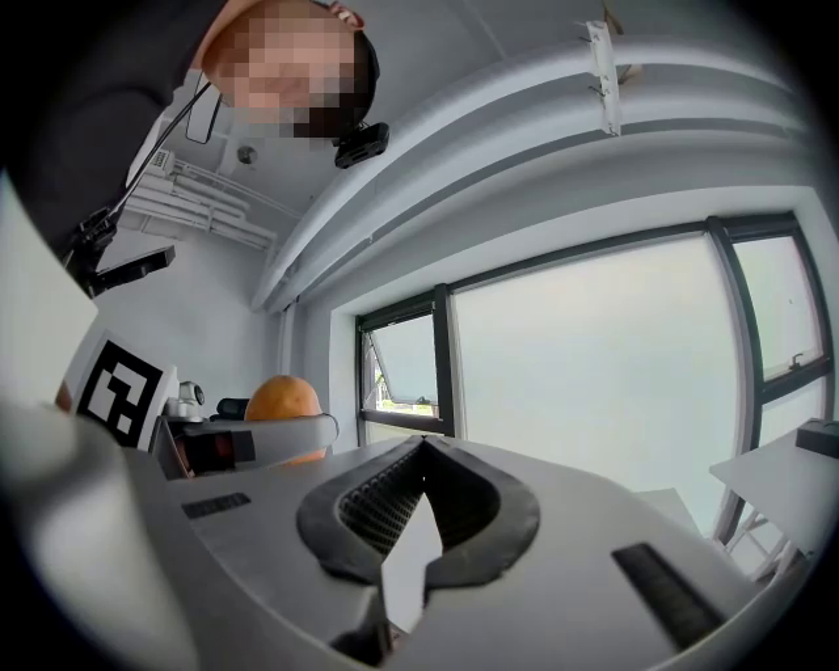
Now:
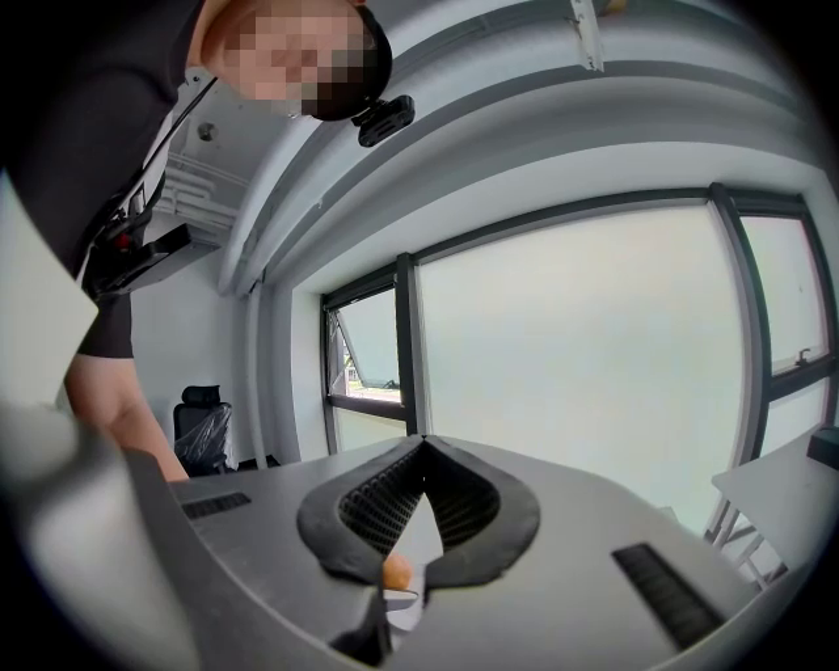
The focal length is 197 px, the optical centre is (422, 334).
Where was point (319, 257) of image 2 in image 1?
[361, 284]
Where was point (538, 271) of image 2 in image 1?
[559, 302]
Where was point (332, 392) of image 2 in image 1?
[365, 407]
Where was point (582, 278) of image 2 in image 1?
[596, 307]
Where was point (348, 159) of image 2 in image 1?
[401, 204]
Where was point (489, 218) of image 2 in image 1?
[518, 257]
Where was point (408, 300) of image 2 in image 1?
[446, 325]
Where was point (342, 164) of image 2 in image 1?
[396, 208]
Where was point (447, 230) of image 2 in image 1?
[482, 266]
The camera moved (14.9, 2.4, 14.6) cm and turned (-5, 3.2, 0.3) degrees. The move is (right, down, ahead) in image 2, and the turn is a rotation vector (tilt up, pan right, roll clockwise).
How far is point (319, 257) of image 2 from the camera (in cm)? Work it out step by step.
Same point in image 1: (361, 284)
Lens distortion: too large to triangulate
Depth by eye: about 111.9 cm
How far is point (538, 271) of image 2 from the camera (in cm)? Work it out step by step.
Same point in image 1: (559, 302)
Lens distortion: too large to triangulate
Depth by eye: about 76.0 cm
